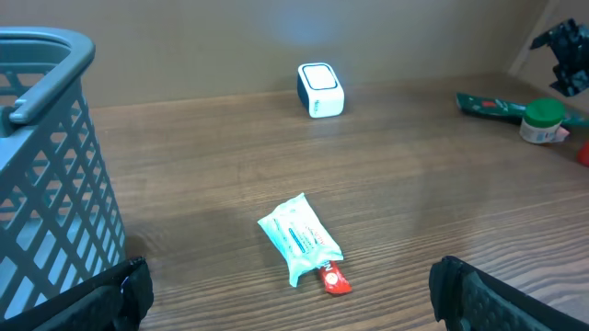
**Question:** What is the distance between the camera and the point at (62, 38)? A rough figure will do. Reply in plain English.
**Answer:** The estimated depth of the point at (62, 38) from the camera is 0.28 m.

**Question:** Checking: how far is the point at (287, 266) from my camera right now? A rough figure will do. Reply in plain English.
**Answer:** The camera depth at the point at (287, 266) is 0.41 m.

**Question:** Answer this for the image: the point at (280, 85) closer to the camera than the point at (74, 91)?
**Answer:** No

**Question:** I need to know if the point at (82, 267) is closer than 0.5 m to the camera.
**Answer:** Yes

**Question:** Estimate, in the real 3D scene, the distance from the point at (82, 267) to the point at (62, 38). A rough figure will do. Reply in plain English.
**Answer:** The distance of the point at (82, 267) from the point at (62, 38) is about 0.21 m.

